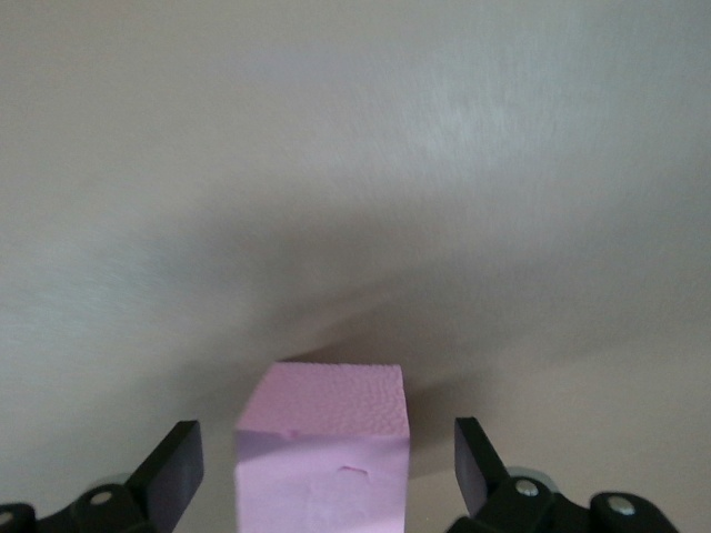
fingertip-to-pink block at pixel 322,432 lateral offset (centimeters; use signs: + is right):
-0.1
